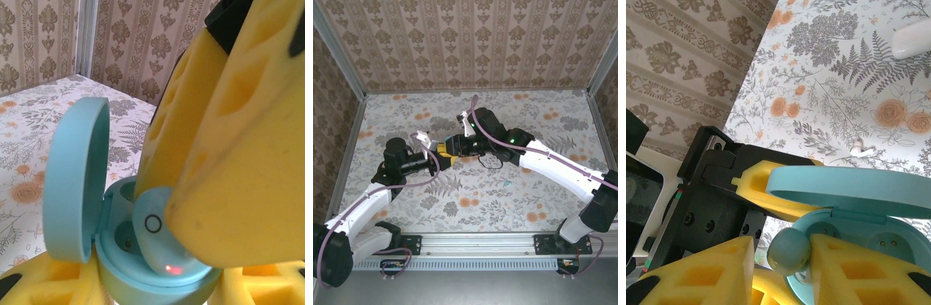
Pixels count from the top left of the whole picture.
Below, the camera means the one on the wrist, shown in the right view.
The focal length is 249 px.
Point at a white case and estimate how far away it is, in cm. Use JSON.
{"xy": [918, 37], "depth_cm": 31.9}
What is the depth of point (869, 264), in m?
0.071
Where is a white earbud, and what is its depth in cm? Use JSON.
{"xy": [862, 150], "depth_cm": 35.8}
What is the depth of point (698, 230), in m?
0.145
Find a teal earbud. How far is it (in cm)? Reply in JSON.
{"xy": [789, 249], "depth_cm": 8.3}
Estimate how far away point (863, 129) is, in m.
0.363
